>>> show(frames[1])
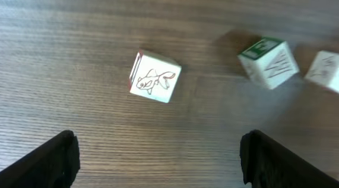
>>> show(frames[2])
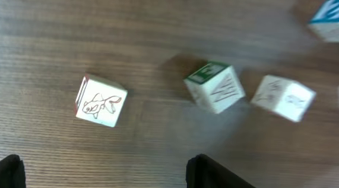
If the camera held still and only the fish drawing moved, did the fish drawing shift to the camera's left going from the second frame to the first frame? no
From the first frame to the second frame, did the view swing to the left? no
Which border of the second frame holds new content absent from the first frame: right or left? right
